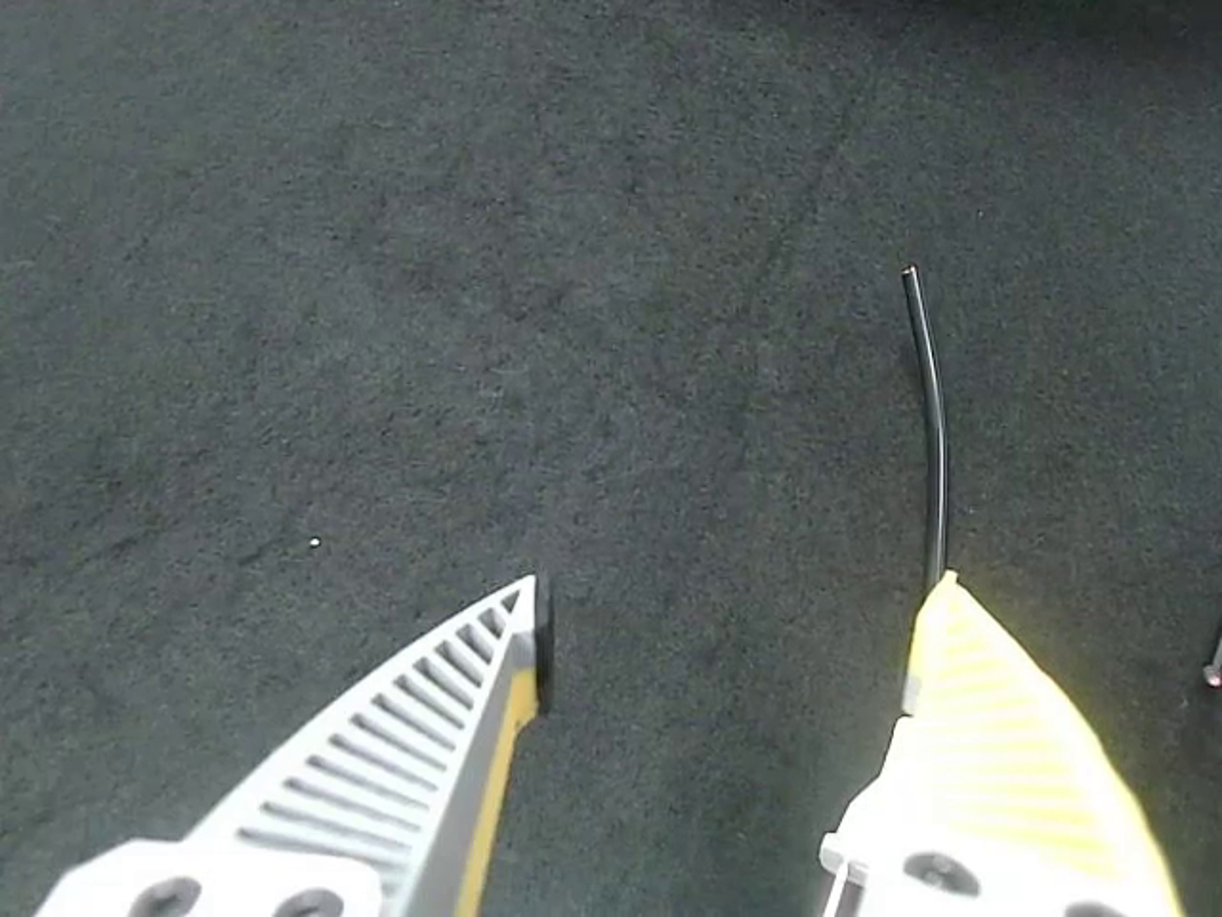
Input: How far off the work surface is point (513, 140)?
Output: 0.0 cm.
